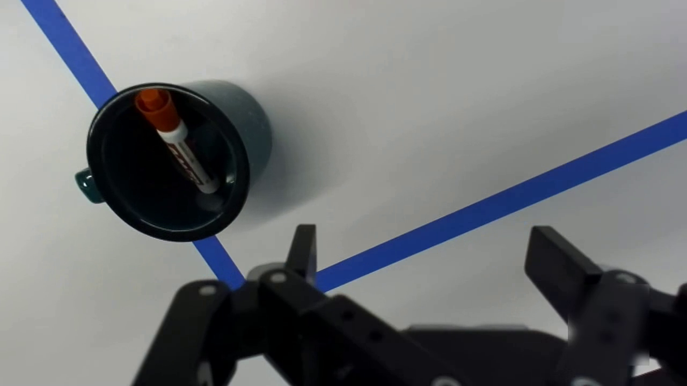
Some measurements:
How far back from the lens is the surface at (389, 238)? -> around 36.7 cm
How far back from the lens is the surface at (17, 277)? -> around 39.4 cm
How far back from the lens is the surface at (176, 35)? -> around 31.2 cm
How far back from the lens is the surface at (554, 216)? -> around 35.5 cm
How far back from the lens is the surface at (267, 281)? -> around 11.3 cm
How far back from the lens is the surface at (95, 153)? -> around 24.8 cm
